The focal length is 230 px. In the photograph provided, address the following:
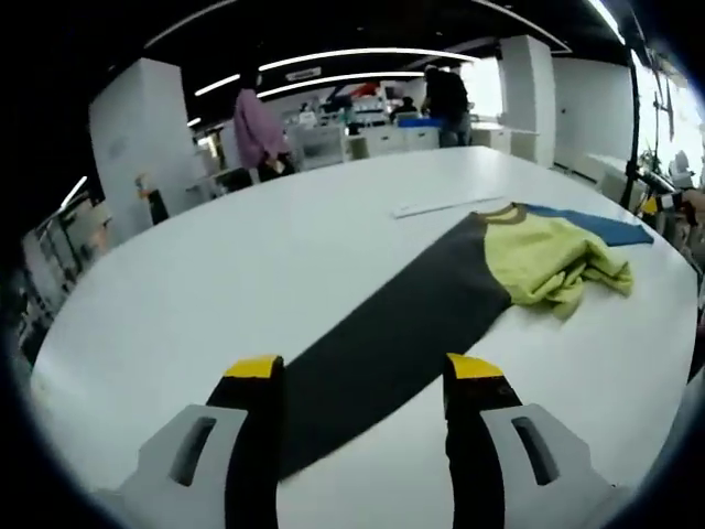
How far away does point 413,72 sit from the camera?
13.901ft

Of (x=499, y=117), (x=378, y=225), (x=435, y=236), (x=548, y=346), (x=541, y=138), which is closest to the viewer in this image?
(x=548, y=346)

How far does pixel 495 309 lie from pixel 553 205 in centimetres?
40.5

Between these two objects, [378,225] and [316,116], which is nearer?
[378,225]

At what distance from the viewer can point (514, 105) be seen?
2.84 meters

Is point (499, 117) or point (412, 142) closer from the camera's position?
point (412, 142)

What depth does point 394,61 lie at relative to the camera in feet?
13.19

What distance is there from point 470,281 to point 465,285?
1.0 centimetres

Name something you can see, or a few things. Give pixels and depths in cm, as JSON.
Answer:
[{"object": "white table", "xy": [220, 287], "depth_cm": 33.9}, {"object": "dark sleeve", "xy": [386, 331], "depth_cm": 22.8}]

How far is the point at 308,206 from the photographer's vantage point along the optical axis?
0.57 meters

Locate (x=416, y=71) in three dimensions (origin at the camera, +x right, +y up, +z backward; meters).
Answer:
(1.337, 4.593, -4.198)

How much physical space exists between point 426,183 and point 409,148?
1.86m

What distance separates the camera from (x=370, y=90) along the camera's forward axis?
4442 millimetres

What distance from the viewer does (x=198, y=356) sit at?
8.71 inches

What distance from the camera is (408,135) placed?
2118mm

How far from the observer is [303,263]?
358 mm

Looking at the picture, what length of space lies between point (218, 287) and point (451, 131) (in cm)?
249.7

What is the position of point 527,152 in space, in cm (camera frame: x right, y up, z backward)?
(268.8, 174.8, -280.7)
